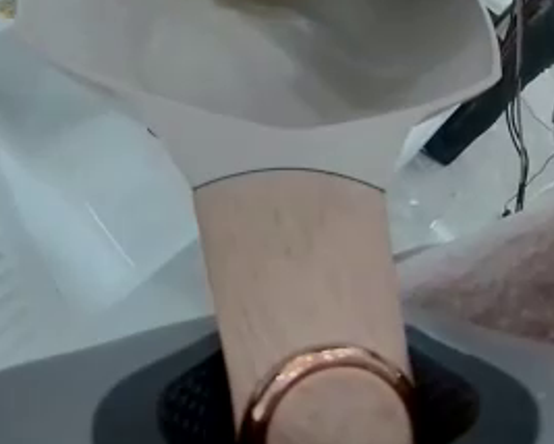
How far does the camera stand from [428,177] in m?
1.351

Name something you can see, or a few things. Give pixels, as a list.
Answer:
- pan handle (297, 291)

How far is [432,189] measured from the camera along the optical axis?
1336 millimetres

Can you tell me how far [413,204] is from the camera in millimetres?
1286

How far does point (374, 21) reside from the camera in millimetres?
209

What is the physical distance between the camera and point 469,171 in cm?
143.9
